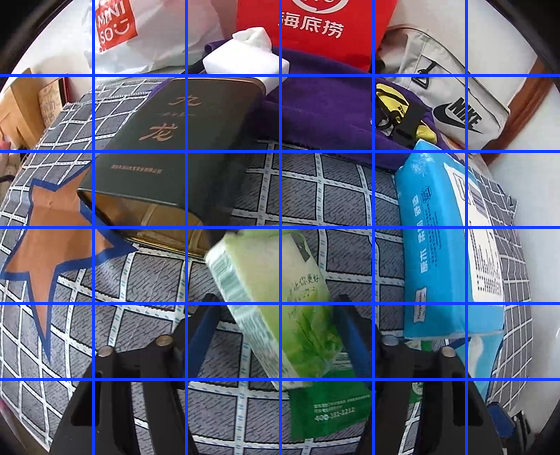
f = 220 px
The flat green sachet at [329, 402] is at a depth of 9.1 centimeters.
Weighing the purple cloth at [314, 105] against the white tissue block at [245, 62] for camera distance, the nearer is the white tissue block.
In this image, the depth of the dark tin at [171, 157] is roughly 8.1 centimeters.
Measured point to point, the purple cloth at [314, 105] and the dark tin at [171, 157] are 19.8 centimeters apart.
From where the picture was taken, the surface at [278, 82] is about 17.5 centimeters away.
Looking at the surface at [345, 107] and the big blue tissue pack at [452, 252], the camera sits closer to the big blue tissue pack at [452, 252].
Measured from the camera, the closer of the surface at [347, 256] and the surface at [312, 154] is the surface at [347, 256].
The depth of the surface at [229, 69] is 15.8 centimeters.
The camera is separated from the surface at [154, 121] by 8.9 centimeters.
